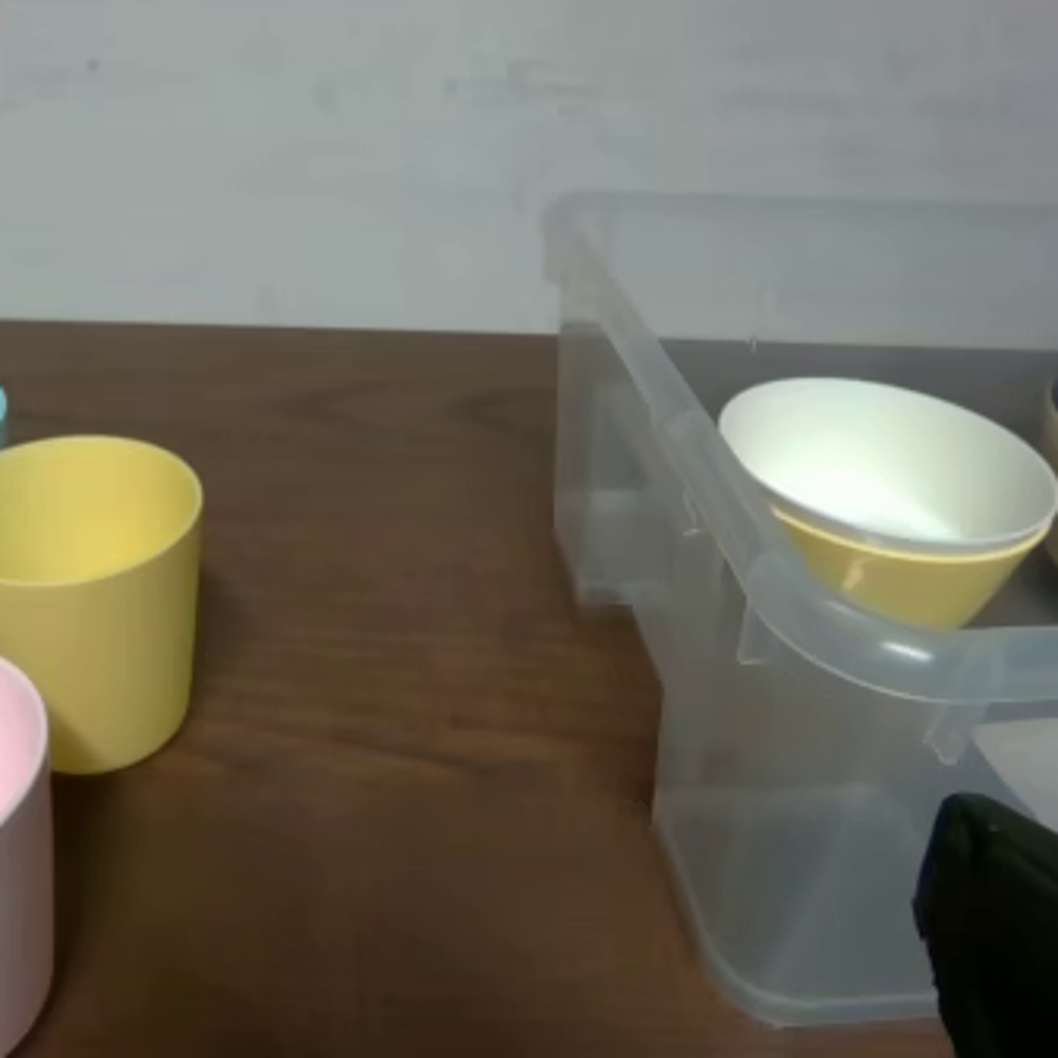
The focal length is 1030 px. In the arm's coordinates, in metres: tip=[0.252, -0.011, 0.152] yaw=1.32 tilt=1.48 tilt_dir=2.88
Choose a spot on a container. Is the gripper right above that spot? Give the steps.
Container: pixel (842, 713)
Where the gripper would land: below the image
Offset right in the image ≈ 0.083 m
Offset up in the image ≈ 0.075 m
Image right, in the arm's axes = (cos(yaw), sin(yaw)) = (cos(1.32), sin(1.32)) = (0.248, 0.969)
Image up, in the arm's axes = (-sin(yaw), cos(yaw)) = (-0.969, 0.248)
Move = offset right × image right + offset up × image up = 0.083 × (0.248, 0.969) + 0.075 × (-0.969, 0.248) = (-0.052, 0.099) m
Goal = tip + move = (0.252, -0.011) + (-0.052, 0.099) = (0.200, 0.088) m
Length of the move = √((-0.052)² + 0.099²) = 0.112 m
Lined up (within 0.02 m)? 0.112 ≥ 0.02, so no
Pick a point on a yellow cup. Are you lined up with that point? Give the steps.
Yellow cup: pixel (67, 521)
Where the gripper would land: below the image
Offset right in the image ≈ -0.104 m
Offset up in the image ≈ 0.216 m
Image right, in the arm's axes = (cos(yaw), sin(yaw)) = (cos(1.32), sin(1.32)) = (0.248, 0.969)
Image up, in the arm's axes = (-sin(yaw), cos(yaw)) = (-0.969, 0.248)
Move = offset right × image right + offset up × image up = -0.104 × (0.248, 0.969) + 0.216 × (-0.969, 0.248) = (-0.235, -0.047) m
Goal = tip + move = (0.252, -0.011) + (-0.235, -0.047) = (0.017, -0.058) m
Length of the move = √((-0.235)² + (-0.047)²) = 0.240 m
Lined up (within 0.02 m)? 0.240 ≥ 0.02, so no
